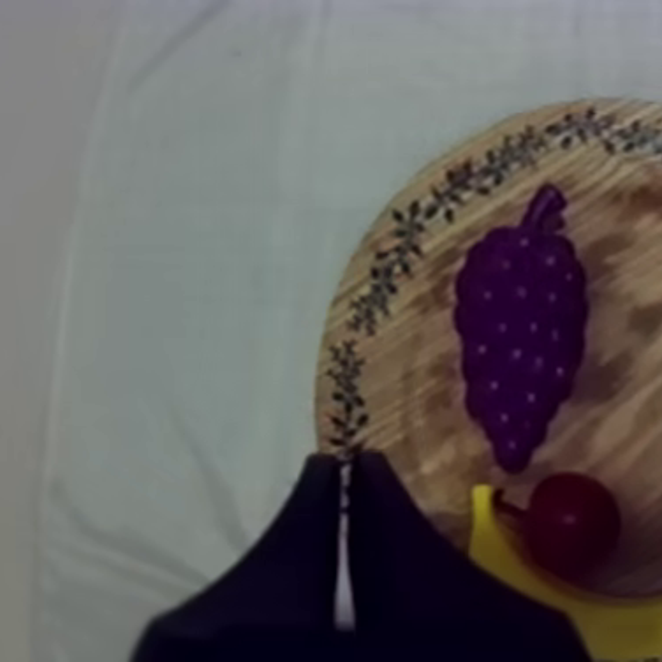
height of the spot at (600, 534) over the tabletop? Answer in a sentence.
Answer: Measured up from the tabletop, the spot at (600, 534) is at 3.9 centimeters.
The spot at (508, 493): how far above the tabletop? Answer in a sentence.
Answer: The spot at (508, 493) is 0.0 centimeters above the tabletop.
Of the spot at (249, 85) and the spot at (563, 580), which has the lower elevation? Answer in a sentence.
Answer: The one that's lower is the spot at (249, 85).
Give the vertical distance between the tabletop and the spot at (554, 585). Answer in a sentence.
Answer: The spot at (554, 585) is 3.5 centimeters above the tabletop.
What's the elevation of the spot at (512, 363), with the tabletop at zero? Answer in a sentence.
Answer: Relative to the tabletop, the height of the spot at (512, 363) is 5.0 centimeters.
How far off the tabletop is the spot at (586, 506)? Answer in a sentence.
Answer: Relative to the tabletop, the height of the spot at (586, 506) is 4.4 centimeters.
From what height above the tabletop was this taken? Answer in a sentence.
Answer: The camera is 36.8 centimeters above the tabletop.
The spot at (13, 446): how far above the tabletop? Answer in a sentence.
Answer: The spot at (13, 446) is 2.8 centimeters above the tabletop.
